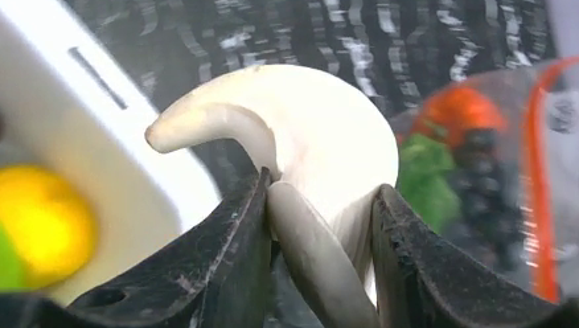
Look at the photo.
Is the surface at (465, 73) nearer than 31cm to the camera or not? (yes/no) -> no
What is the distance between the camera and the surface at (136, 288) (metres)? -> 0.078m
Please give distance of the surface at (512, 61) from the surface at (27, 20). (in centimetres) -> 62.5cm
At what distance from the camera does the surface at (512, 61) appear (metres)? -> 0.721m
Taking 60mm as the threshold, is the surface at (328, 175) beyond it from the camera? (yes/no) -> yes
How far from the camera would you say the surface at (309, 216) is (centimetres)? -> 12.3cm
